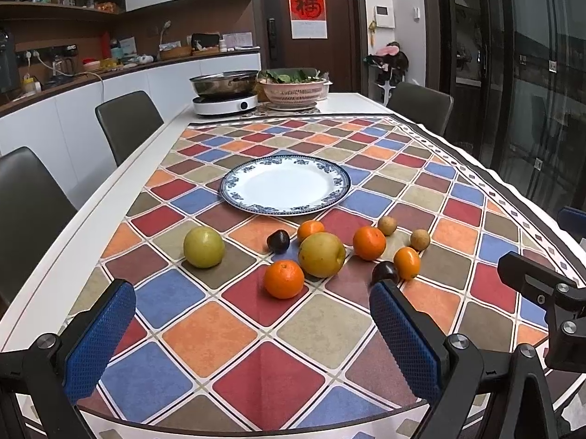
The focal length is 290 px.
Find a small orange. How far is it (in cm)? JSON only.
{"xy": [282, 278], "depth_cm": 26.6}
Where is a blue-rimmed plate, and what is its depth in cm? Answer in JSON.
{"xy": [272, 185], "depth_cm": 48.9}
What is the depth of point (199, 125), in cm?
92.3
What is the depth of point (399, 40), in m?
1.976
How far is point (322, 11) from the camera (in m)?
2.133
